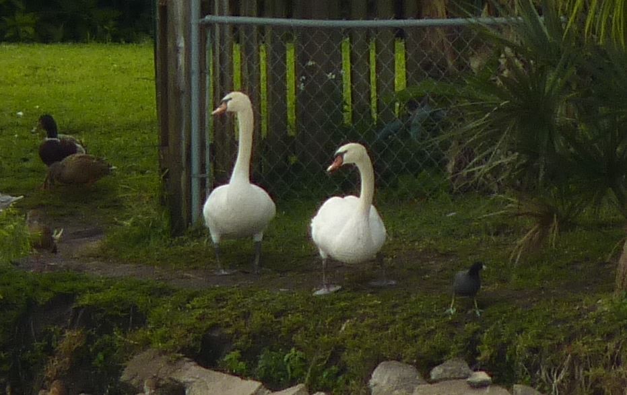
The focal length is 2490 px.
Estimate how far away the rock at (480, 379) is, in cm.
1121.1
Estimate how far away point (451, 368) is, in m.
11.500
